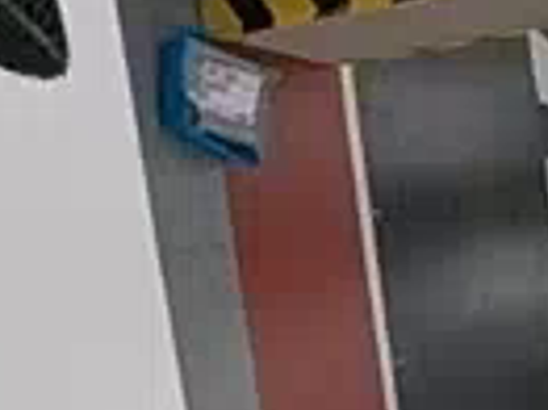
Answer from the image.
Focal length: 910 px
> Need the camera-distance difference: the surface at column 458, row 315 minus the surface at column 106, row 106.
3.48 metres.
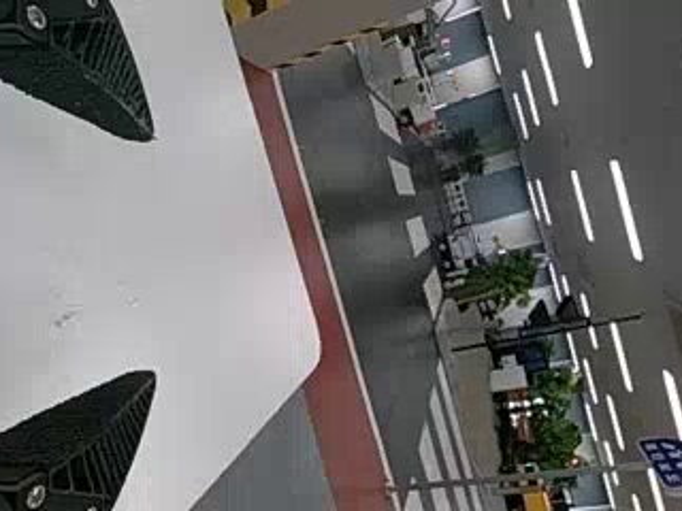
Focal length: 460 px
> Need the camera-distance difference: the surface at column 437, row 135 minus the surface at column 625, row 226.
4.79 metres.
